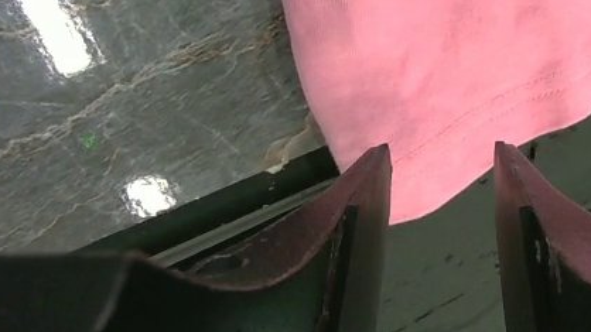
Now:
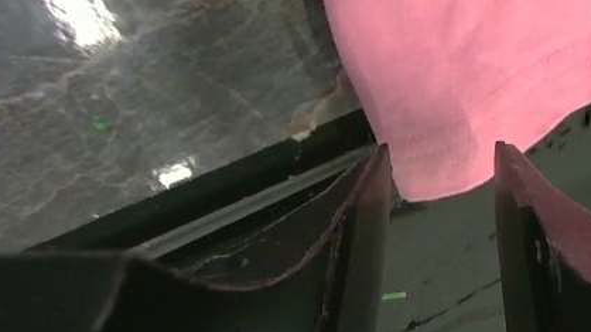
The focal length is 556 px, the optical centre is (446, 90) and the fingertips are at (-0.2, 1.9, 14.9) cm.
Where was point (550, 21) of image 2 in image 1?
[493, 69]
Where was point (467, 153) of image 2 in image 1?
[419, 184]
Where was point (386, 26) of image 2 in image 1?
[348, 74]
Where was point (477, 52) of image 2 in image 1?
[428, 97]
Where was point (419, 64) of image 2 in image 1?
[377, 107]
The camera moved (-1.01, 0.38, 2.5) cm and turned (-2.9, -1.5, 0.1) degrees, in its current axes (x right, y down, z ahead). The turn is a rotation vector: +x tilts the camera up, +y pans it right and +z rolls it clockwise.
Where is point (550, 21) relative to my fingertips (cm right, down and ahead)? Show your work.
Same point in image 1: (493, 69)
Lens distortion: small
Corrected for the turn = (493, 69) rotated by (2.9, 1.5, -0.1) degrees = (508, 41)
Parallax in x = 508 - 550 = -42 px
Pixels from centre = 508 - 446 = 62 px
Depth = (focal length · move right - pixels from centre · move ahead) / parallax = (556 · (-1.01) - 62 · 2.5) / (-42) = (-561.56 - 155) / (-42) = -716.56 / (-42) = 17.1 cm
Right of the camera = (x - centre x) · depth / focal length = (550 - 446) · 17.1 / 556 = 3.2 cm
Down from the camera = (y - centre y) · depth / focal length = (21 - 90) · 17.1 / 556 = -2.1 cm
Offset = (right, down, depth) - fingertips = (3.2, -2.1, 17.1) - (-0.2, 1.9, 14.9) = (3.4, -4.0, 2.2) cm
Between the fingers? no
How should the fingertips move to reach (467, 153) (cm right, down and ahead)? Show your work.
Same point in image 1: (419, 184)
Lens distortion: small
Corrected for the turn = (419, 184) rotated by (2.9, 1.5, -0.1) degrees = (434, 155)
Parallax in x = 434 - 467 = -33 px
Pixels from centre = 434 - 446 = -12 px
Depth = (focal length · move right - pixels from centre · move ahead) / parallax = (556 · (-1.01) - (-12) · 2.5) / (-33) = (-561.56 - (-30)) / (-33) = -531.56 / (-33) = 16.1 cm
Right of the camera = (x - centre x) · depth / focal length = (467 - 446) · 16.1 / 556 = 0.6 cm
Down from the camera = (y - centre y) · depth / focal length = (153 - 90) · 16.1 / 556 = 1.8 cm
Offset = (right, down, depth) - fingertips = (0.6, 1.8, 16.1) - (-0.2, 1.9, 14.9) = (0.8, -0.1, 1.2) cm
Between the fingers? maybe
